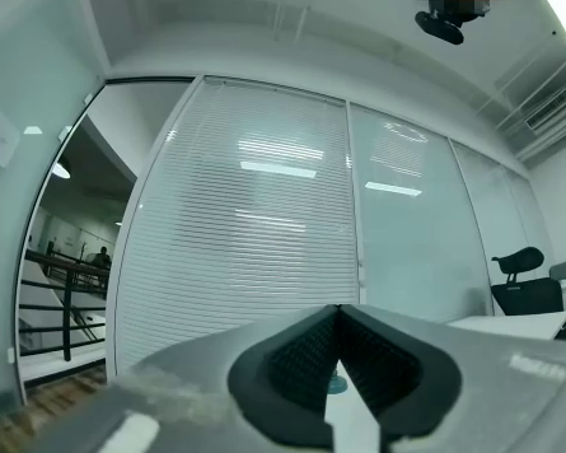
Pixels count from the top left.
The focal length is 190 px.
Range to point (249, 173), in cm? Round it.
95 cm
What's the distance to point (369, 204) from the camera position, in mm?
946 mm
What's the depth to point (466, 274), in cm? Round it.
86 cm
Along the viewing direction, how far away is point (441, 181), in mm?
1053 mm
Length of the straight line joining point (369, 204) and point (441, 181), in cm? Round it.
71 cm
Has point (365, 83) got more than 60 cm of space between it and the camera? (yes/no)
Yes
